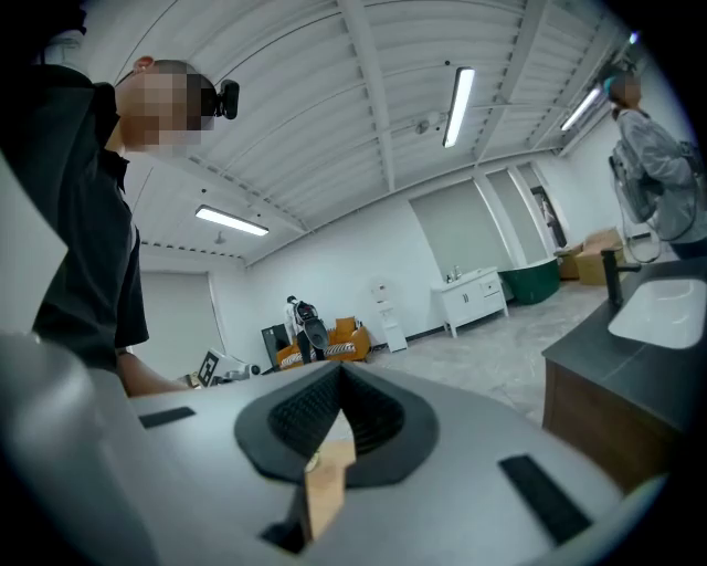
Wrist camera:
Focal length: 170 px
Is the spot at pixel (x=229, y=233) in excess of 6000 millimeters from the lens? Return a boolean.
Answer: false
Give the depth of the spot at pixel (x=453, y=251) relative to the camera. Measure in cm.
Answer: Around 270.2 centimeters.
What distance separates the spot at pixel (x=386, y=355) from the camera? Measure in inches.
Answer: 101.9 inches or so.
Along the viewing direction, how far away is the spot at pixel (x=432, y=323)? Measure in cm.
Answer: Looks like 271.6 centimeters.
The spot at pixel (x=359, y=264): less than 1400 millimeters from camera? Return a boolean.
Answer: false
